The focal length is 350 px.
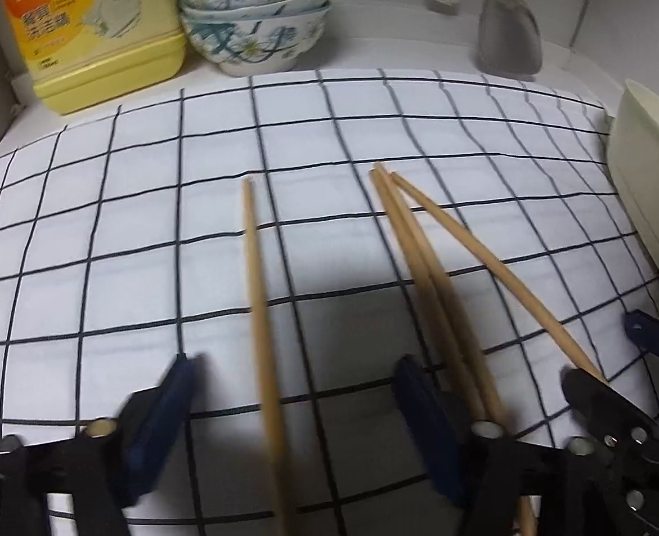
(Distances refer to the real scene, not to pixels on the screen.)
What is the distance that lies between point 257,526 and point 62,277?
14.0 cm

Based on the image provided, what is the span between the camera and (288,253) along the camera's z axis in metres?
0.148

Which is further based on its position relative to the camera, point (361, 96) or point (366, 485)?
point (361, 96)

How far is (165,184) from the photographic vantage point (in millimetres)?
165

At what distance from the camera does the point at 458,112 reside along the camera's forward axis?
22.2cm

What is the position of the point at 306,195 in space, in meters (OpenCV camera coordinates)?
(-0.011, -0.036, 0.167)

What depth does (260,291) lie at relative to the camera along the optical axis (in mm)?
137

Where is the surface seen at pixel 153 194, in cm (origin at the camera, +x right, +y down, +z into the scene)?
(-9.1, -3.9, 16.1)

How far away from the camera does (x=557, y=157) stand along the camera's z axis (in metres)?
0.222

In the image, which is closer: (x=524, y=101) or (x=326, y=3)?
(x=326, y=3)

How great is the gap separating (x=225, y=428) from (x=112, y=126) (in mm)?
197

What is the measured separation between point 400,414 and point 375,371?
0.019 m

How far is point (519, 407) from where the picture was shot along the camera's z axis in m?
0.119

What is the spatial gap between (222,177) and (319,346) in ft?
0.337

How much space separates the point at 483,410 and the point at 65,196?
23.7cm

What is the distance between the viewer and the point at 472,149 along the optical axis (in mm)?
204

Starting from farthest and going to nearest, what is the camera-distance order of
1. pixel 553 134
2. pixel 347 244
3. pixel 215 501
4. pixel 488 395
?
pixel 553 134, pixel 347 244, pixel 488 395, pixel 215 501

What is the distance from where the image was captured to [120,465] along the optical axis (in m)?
0.057

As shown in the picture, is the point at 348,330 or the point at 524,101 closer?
the point at 348,330

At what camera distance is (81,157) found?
0.549ft

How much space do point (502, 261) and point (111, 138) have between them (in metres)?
0.237

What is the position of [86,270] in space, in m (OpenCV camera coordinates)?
(-0.113, 0.001, 0.133)

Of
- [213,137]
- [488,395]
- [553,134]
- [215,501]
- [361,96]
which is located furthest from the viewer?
[553,134]
